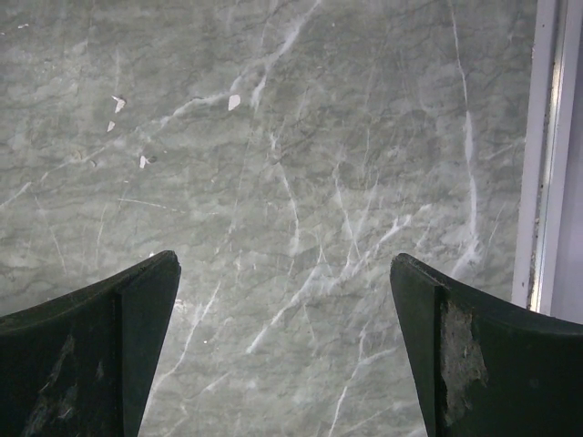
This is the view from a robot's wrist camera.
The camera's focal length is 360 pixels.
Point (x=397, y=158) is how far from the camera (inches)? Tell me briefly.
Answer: The depth of point (x=397, y=158) is 9.5 inches.
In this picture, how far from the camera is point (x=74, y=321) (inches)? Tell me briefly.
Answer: By my estimate, point (x=74, y=321) is 3.0 inches from the camera.
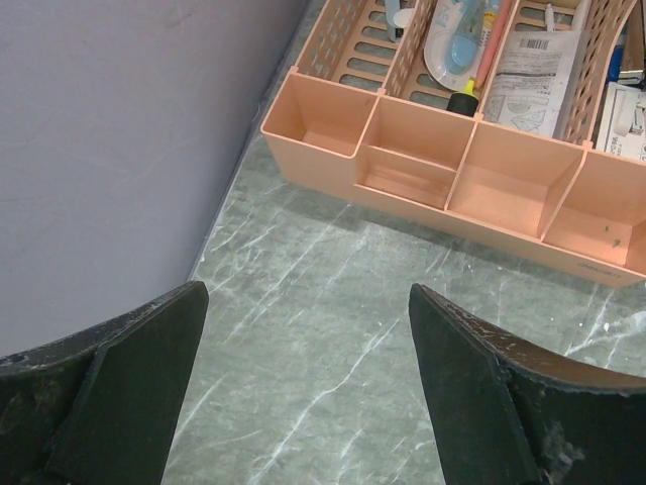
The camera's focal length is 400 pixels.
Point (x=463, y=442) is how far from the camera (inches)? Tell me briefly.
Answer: The depth of point (x=463, y=442) is 3.4 inches.
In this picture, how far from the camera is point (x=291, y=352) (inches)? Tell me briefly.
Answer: By my estimate, point (x=291, y=352) is 13.9 inches from the camera.
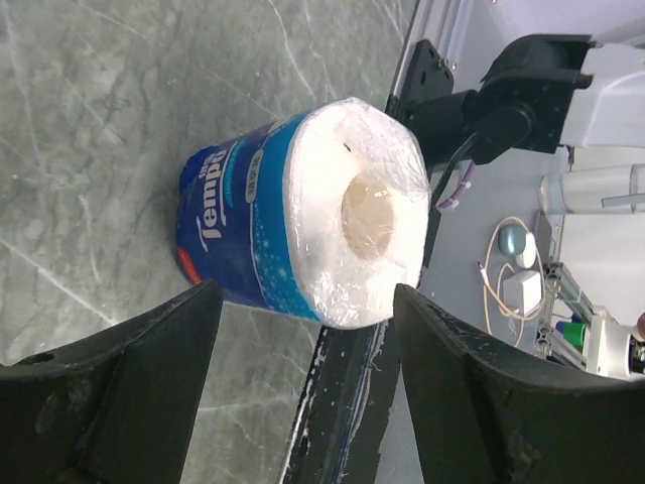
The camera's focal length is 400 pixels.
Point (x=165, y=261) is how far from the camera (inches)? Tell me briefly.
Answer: The depth of point (x=165, y=261) is 9.1 inches.
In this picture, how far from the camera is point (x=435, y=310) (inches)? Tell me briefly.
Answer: By my estimate, point (x=435, y=310) is 4.2 inches from the camera.
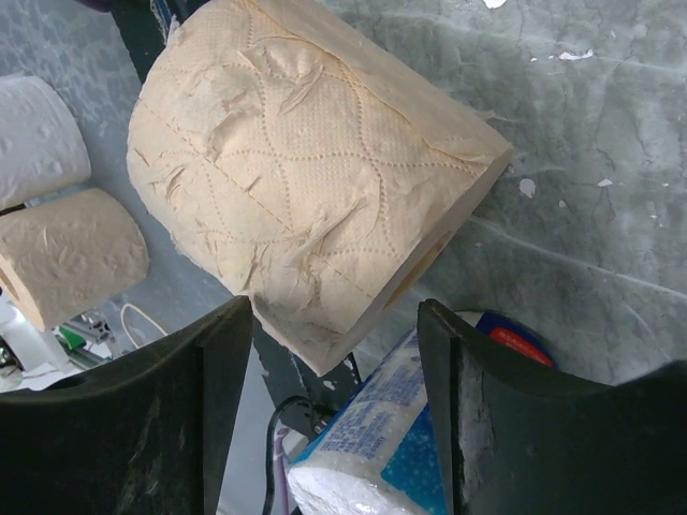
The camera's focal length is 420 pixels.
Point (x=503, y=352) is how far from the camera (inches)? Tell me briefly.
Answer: The depth of point (x=503, y=352) is 3.7 inches.
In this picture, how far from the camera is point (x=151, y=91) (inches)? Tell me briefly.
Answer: By my estimate, point (x=151, y=91) is 5.5 inches from the camera.
